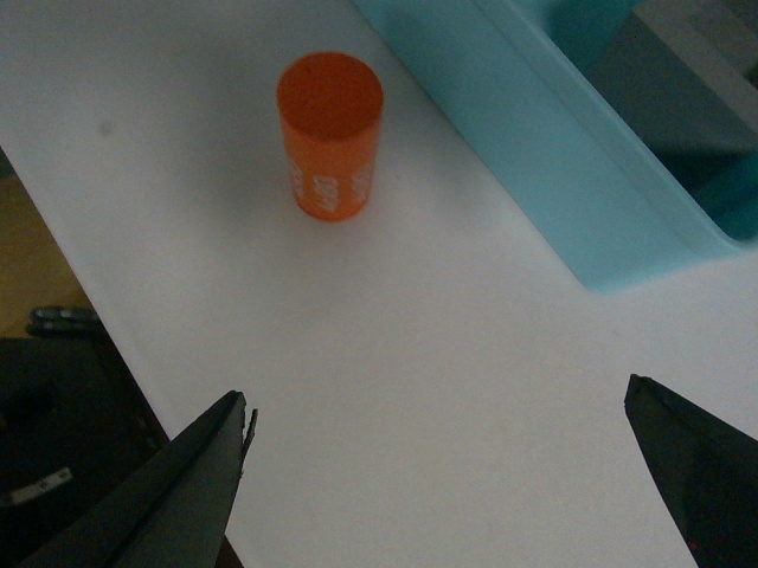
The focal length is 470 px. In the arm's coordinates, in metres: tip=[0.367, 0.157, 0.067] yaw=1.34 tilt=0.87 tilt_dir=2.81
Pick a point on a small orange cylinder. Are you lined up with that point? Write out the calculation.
Small orange cylinder: pixel (329, 95)
Going straight down, the gripper lands at: (355, 431)
Gap right in the image: about -0.024 m
Gap up in the image: about 0.136 m
Image right, in the arm's axes = (cos(yaw), sin(yaw)) = (cos(1.34), sin(1.34)) = (0.229, 0.973)
Image up, in the arm's axes = (-sin(yaw), cos(yaw)) = (-0.973, 0.229)
Move = gap right * image right + gap up * image up = -0.024 * (0.229, 0.973) + 0.136 * (-0.973, 0.229) = (-0.138, 0.008) m
New position = tip + move = (0.367, 0.157) + (-0.138, 0.008) = (0.229, 0.165) m
Length of the move = sqrt((-0.138)^2 + 0.008^2) = 0.138 m
Lined up (within 0.02 m)? 0.138 >= 0.02, so no
